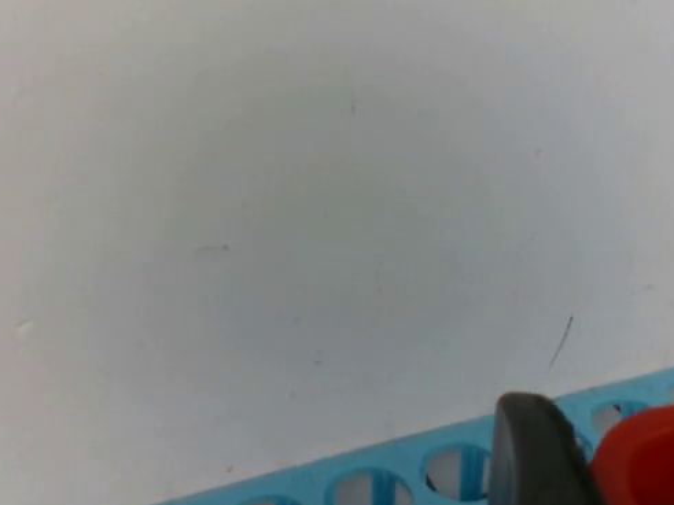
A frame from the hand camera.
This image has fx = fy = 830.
Q: Compare the depth of the surface at (151,400) and the surface at (651,302). Which is farther?
A) the surface at (651,302) B) the surface at (151,400)
A: A) the surface at (651,302)
Q: Give the depth of the surface at (420,201) relative to the camera.
A) 338mm B) 42mm C) 168mm D) 84mm
A: A) 338mm
Q: Answer this for the image: the surface at (240,225) closer to the camera than the surface at (302,426)?
A) No B) Yes
A: B) Yes
Q: What distance separates the surface at (240,225) from the surface at (41,283)?
A) 39mm B) 142mm C) 20mm D) 74mm
A: D) 74mm
